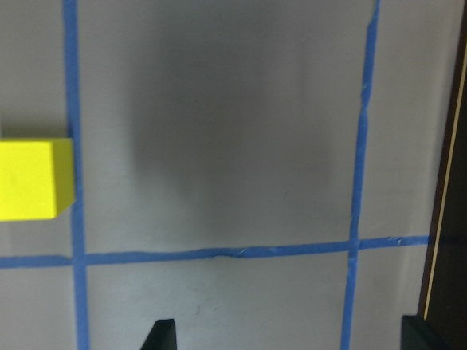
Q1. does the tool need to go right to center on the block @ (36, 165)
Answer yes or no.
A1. No

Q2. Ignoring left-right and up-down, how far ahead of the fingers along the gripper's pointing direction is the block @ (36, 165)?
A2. Looks like 7.9 centimeters.

